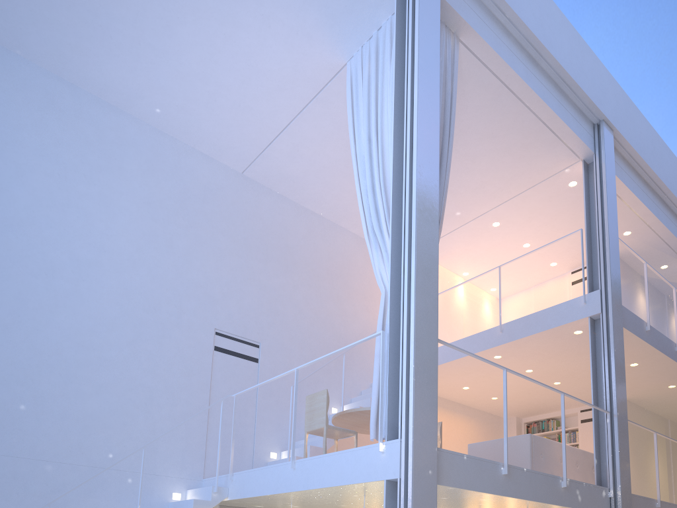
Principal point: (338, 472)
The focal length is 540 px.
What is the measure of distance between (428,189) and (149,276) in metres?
1.98

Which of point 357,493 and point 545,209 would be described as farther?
point 545,209

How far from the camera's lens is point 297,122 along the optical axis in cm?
359

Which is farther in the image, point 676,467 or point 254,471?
point 676,467

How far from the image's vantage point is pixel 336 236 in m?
4.64

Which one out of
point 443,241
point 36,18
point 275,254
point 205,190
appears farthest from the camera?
point 443,241

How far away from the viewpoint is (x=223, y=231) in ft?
12.9

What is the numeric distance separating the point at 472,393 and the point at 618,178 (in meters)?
2.08

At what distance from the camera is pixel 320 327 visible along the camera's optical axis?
443 cm

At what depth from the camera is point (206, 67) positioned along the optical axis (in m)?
3.21

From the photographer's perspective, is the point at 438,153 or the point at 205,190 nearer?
the point at 438,153

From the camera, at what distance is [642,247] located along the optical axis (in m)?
4.85

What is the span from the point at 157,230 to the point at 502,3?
94.7 inches

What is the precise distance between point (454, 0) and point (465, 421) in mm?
3561

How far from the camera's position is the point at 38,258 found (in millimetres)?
3127

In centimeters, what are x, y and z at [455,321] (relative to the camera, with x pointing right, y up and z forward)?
(115, 147, 531)

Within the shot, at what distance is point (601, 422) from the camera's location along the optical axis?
140 inches

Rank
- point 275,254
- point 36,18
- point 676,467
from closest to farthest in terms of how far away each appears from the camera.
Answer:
point 36,18
point 275,254
point 676,467

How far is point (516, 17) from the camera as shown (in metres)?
3.07

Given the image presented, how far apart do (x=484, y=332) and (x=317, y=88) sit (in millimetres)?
2034

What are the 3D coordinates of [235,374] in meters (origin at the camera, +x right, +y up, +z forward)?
(-0.73, 0.71, 3.89)

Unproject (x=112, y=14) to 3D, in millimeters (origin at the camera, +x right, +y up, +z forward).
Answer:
(-1211, 2455, 2917)

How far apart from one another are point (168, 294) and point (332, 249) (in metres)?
1.62
